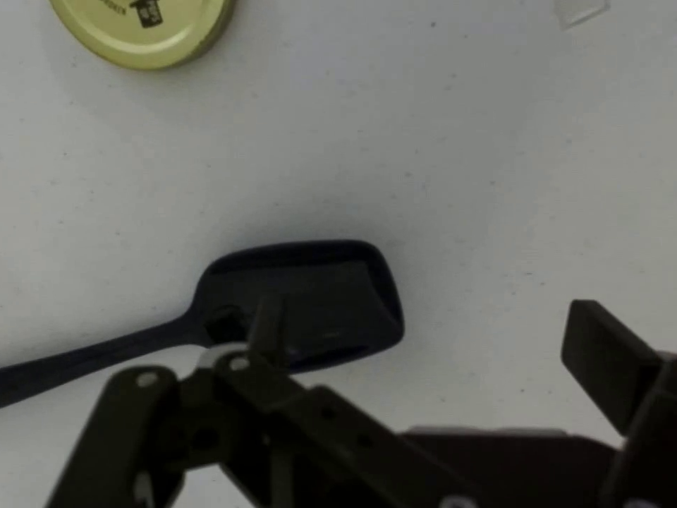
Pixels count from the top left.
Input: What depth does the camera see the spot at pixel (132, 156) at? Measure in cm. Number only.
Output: 21.1
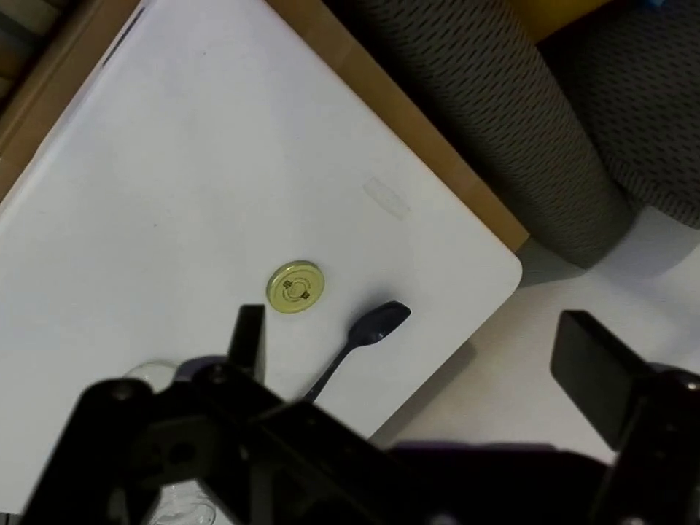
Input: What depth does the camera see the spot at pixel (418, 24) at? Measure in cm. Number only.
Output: 56.6
